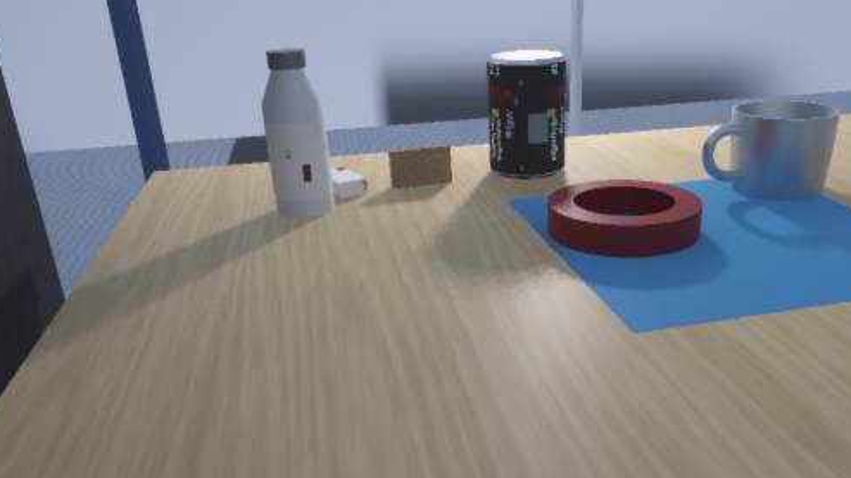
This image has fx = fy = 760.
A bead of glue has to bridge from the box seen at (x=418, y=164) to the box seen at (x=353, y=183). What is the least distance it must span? around 25 mm
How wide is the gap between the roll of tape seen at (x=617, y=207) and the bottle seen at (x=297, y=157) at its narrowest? around 190 mm
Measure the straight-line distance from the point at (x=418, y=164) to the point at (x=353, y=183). around 65 mm
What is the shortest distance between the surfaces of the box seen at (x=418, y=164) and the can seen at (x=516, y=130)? around 43 mm
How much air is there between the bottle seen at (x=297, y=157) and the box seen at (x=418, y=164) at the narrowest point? around 64 mm
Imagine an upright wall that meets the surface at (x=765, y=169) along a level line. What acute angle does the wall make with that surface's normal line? around 85 deg
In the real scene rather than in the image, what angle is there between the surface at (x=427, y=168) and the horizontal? around 90 deg
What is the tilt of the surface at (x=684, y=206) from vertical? around 89 deg
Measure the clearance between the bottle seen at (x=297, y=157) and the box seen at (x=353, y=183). around 13 mm
